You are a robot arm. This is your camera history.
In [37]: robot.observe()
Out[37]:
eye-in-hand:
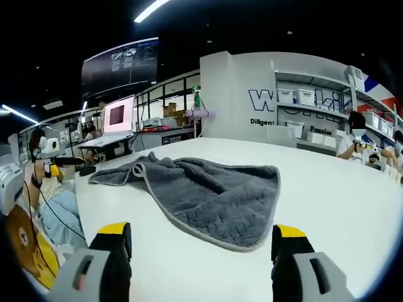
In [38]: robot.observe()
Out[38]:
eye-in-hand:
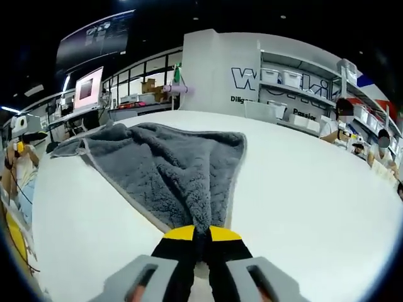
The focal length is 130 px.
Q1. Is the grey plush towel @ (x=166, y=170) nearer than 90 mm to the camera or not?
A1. No

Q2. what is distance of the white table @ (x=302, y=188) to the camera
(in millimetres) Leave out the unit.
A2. 182

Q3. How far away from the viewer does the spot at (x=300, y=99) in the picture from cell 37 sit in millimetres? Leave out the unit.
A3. 1360

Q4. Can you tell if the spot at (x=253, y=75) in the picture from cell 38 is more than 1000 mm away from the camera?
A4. Yes

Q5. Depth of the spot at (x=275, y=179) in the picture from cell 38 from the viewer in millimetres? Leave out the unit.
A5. 212

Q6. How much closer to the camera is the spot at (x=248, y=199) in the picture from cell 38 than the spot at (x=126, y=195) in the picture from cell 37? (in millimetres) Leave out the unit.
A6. 149

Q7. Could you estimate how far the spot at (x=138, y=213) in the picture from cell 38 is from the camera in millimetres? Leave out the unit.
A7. 136

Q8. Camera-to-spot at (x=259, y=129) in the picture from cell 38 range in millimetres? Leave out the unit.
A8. 551

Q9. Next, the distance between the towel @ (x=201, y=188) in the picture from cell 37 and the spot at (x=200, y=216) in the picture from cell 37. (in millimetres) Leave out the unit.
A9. 99

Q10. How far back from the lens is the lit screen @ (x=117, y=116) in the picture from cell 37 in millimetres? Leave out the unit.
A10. 685

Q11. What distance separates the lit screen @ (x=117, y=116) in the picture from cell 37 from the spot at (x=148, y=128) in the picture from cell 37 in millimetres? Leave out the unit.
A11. 1943

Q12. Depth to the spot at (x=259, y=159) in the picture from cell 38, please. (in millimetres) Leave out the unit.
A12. 278

